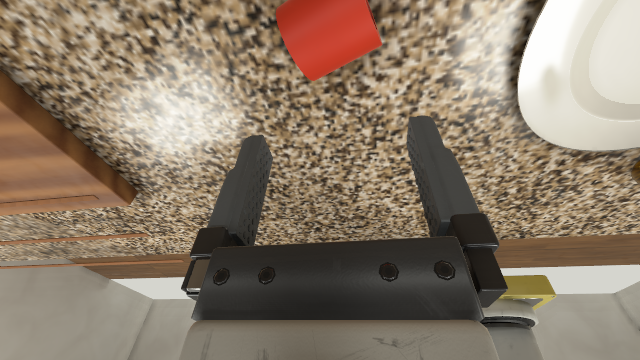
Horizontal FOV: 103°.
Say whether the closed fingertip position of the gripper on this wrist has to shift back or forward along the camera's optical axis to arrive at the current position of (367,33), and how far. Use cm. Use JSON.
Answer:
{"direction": "forward", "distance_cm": 2.4}

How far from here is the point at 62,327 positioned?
9.581 feet

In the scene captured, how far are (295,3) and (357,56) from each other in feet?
0.161

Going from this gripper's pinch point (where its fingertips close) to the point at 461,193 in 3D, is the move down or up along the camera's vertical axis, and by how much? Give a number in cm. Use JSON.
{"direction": "down", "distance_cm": 2.5}

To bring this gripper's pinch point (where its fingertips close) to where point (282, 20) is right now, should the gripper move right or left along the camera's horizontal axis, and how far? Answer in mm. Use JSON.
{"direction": "left", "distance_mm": 31}

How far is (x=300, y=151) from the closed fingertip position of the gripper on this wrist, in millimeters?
171

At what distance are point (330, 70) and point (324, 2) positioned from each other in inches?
1.61

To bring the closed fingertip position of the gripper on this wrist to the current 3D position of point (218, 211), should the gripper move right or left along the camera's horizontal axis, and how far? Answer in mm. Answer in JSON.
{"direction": "left", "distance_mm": 46}

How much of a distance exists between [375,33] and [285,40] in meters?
0.055

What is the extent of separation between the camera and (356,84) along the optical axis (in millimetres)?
232

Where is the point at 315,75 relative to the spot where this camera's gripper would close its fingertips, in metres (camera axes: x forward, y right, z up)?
(0.050, -0.011, 0.052)

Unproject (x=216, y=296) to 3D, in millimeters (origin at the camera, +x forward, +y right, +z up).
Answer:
(67, -27, -30)

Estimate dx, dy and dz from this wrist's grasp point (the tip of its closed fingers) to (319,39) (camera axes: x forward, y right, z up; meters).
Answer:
(0.027, -0.008, 0.064)

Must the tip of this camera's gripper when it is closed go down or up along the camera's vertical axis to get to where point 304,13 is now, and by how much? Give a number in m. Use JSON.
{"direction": "up", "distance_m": 0.078}

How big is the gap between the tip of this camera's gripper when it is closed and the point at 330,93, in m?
0.126

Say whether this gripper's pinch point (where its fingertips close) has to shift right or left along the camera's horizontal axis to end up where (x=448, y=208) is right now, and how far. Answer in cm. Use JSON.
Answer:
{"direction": "right", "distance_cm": 3.4}

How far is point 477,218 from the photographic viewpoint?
7.8cm

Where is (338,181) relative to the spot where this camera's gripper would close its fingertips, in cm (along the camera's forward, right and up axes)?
(20.6, 1.6, -2.2)

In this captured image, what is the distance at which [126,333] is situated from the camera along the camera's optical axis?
3.669 m

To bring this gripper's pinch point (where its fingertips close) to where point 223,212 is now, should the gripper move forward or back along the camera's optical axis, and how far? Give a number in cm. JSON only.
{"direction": "back", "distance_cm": 3.1}
